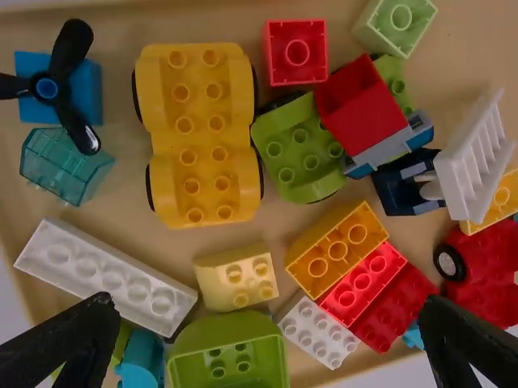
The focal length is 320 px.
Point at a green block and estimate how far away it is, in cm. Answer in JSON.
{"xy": [227, 355], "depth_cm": 20.4}
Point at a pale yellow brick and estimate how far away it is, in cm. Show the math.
Position in the image: (236, 277)
Endpoints: (199, 287), (273, 269)
Size in pixels = sqrt((273 - 199)^2 + (287 - 269)^2) = 76 px
Real size ≈ 4.7 cm
Distance = focal length * real size / size in pixels = 320 * 4.7 / 76 = 19.8 cm
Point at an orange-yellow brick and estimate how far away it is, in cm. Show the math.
Position in the image: (336, 250)
Endpoints: (295, 279), (373, 212)
Size in pixels = sqrt((373 - 295)^2 + (279 - 212)^2) = 103 px
Real size ≈ 6.6 cm
Distance = focal length * real size / size in pixels = 320 * 6.6 / 103 = 20.5 cm
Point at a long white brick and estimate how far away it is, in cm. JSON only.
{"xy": [106, 276], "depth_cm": 18.1}
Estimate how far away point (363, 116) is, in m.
0.153
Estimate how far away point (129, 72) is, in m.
0.174
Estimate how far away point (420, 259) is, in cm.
24.3
